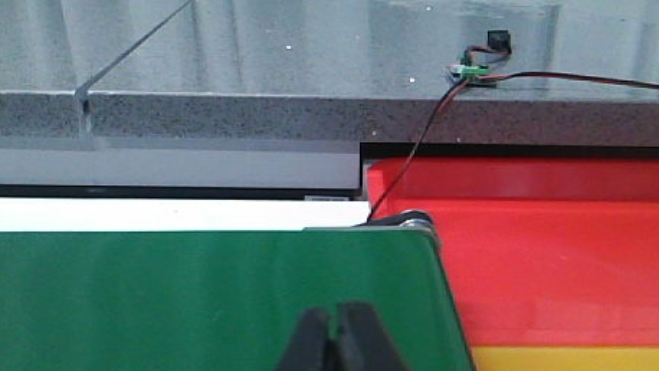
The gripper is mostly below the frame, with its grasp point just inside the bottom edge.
Operator: Looking at the image, does the red plastic tray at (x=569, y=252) sit to the right of the end effector?
Robot: yes
Operator: 16 cm forward along the gripper axis — would that still leave it short of the red plastic tray?
Robot: yes
